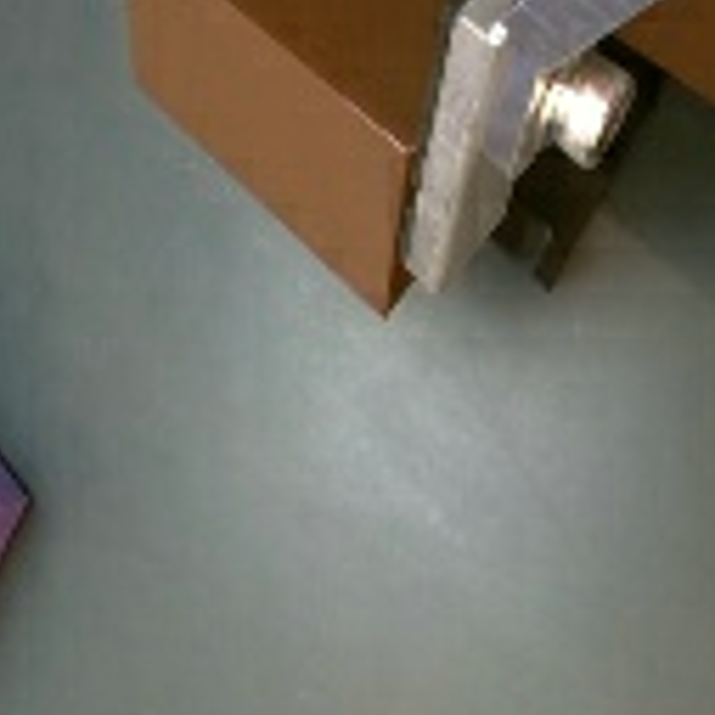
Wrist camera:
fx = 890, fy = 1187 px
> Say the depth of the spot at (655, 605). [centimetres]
Looks like 20.7 centimetres.
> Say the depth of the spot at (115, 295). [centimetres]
Looks like 24.3 centimetres.
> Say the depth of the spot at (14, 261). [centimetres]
Looks like 25.2 centimetres.
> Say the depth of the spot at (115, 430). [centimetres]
Looks like 24.2 centimetres.
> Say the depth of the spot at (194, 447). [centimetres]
Looks like 23.6 centimetres.
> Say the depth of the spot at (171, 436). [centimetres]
Looks like 23.8 centimetres.
